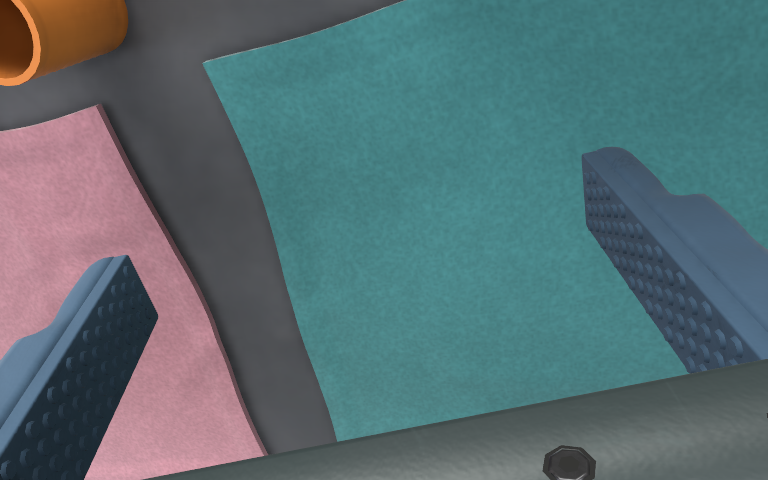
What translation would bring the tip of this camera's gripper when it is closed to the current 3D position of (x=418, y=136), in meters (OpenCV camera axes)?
(0.023, -0.048, 0.136)

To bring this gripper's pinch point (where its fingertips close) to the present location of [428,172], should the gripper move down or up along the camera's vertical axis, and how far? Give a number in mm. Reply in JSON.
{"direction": "up", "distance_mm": 32}

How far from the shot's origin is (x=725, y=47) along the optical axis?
24.6cm

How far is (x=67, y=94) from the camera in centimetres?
32.1

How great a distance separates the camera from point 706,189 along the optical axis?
0.275 m

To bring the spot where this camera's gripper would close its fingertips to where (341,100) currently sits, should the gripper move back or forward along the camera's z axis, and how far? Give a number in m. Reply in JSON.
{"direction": "forward", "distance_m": 0.136}

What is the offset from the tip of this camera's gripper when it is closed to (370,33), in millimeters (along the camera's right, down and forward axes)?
(0, -90, 118)

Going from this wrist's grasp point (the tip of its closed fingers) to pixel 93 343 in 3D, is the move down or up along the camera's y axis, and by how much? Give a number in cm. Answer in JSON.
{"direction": "down", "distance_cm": 2.2}

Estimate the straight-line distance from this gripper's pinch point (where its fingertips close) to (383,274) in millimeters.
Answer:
179

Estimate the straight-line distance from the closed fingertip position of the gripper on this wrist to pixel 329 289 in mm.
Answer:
193

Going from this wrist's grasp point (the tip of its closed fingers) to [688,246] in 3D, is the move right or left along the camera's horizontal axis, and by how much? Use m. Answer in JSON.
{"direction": "right", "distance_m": 0.057}

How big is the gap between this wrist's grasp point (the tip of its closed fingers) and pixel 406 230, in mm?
163

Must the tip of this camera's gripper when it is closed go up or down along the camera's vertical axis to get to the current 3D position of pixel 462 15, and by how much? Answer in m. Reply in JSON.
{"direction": "up", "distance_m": 0.094}

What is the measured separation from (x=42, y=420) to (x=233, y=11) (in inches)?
8.73

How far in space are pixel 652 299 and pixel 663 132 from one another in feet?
0.575

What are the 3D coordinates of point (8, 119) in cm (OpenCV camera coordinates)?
(-20.4, -6.5, 33.5)

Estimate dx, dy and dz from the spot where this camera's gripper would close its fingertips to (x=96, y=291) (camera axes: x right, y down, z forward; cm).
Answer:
(-5.8, 1.2, -1.5)

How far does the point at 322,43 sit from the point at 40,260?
22.8 centimetres

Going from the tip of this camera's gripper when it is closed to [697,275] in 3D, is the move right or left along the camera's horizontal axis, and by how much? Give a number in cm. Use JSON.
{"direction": "right", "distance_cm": 5.6}

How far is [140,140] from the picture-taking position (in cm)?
32.5
